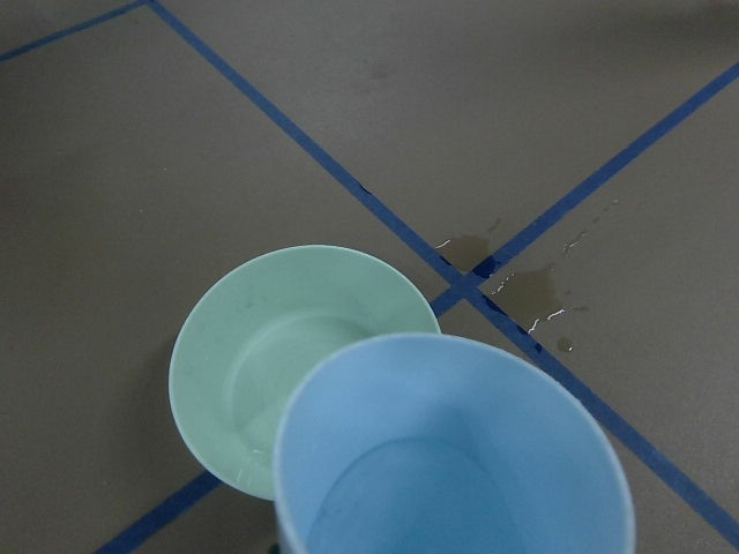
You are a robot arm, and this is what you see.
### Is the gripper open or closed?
Can't tell; no fingers are visible.

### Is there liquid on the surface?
Yes, a little is spilled.

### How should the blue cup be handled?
Grip it gently by the sides and keep it upright in case there is liquid inside.

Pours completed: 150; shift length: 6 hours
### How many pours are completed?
150 pours have been completed.

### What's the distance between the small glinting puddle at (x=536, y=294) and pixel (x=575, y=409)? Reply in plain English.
The direct distance between the small glinting puddle at (x=536, y=294) and pixel (x=575, y=409) works out to 173 millimeters.

